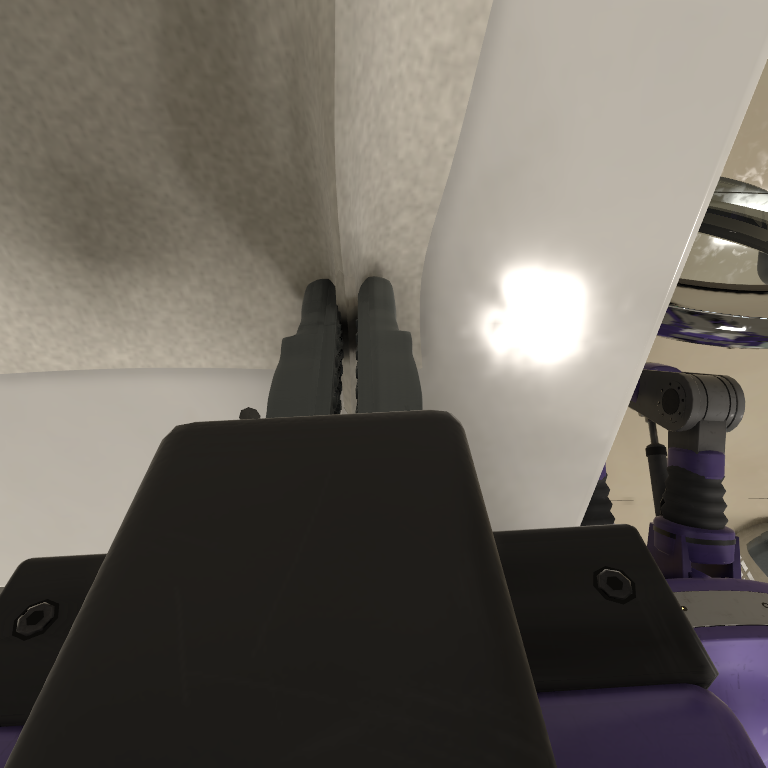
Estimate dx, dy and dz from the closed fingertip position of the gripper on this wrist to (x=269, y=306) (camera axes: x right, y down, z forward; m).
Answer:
(-0.028, 0.001, 0.005)

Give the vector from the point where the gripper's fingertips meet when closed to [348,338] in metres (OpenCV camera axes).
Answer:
(0.001, 0.014, -0.020)

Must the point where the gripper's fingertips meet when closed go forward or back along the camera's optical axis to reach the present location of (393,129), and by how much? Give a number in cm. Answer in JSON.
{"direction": "back", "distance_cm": 2.8}

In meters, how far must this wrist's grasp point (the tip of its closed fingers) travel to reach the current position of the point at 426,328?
0.034

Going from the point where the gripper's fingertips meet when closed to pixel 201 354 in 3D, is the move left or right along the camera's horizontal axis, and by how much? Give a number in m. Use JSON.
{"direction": "left", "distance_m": 0.056}

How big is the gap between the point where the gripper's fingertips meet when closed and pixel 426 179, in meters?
0.045

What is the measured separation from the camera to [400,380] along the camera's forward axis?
0.111 m

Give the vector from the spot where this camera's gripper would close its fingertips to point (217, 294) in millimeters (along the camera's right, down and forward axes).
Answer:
(-45, -3, 2)

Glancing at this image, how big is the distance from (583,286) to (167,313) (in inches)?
5.83

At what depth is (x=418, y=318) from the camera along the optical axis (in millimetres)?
176

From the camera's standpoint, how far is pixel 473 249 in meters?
0.169

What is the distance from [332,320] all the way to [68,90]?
9.4cm

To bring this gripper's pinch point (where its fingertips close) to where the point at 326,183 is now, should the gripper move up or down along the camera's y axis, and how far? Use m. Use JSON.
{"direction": "up", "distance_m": 0.026}

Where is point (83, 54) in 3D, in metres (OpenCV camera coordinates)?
(-0.079, -0.086, 0.129)

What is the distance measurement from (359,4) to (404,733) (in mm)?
132

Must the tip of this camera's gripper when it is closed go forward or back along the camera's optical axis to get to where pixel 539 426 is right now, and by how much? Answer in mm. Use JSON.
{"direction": "forward", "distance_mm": 51}

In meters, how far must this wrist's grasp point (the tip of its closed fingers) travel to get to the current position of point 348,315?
0.025

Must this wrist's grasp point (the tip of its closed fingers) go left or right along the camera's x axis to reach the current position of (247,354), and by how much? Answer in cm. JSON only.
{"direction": "left", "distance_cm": 3.9}

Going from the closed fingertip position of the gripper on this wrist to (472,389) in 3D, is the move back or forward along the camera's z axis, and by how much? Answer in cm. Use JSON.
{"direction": "forward", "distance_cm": 3.7}

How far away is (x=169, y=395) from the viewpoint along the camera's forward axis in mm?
198
